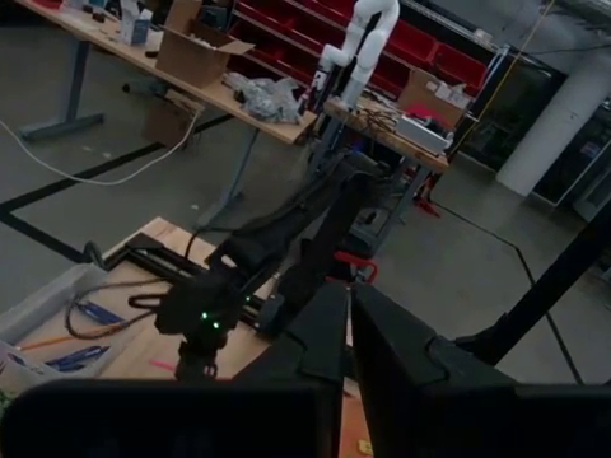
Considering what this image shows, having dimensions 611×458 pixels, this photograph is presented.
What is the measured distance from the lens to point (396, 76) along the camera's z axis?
3.865m

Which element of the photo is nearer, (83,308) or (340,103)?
(83,308)

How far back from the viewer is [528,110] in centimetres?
561.7

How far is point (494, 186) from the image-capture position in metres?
6.148

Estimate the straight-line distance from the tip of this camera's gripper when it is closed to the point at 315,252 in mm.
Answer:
672

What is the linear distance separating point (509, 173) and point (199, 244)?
19.381 feet

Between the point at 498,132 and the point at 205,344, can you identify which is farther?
the point at 498,132

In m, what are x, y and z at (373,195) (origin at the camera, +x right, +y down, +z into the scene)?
(0.116, -0.057, 0.701)

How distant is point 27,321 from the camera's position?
63.3cm

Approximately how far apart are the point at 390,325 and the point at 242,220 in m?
2.864

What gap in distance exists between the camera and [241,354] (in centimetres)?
79.7

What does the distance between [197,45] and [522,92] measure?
197.06 inches

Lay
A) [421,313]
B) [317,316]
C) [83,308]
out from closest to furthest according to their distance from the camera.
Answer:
[317,316]
[83,308]
[421,313]

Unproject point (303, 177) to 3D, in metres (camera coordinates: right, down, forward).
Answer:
(-0.014, -0.467, 3.757)

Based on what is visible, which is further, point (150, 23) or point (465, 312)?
point (465, 312)

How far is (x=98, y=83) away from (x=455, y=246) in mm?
3726

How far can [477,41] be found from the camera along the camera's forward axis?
157.04 inches

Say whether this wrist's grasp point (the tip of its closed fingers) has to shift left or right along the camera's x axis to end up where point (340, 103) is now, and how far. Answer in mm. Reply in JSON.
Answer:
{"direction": "right", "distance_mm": 188}

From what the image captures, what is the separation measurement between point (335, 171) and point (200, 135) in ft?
10.964

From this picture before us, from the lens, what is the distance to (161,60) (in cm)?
220.2

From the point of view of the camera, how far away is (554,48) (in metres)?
5.071

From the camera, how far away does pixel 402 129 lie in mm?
2306

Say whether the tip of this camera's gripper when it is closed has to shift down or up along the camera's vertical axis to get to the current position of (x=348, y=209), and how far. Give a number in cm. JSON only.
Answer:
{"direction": "up", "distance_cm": 5.4}

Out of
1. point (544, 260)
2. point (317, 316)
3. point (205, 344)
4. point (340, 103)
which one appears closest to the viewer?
point (317, 316)

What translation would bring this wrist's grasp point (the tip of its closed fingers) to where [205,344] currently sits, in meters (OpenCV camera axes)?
(-0.159, 0.149, 0.497)

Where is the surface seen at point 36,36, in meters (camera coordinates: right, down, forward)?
(-2.570, -1.843, 3.980)

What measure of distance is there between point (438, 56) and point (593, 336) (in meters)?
2.986
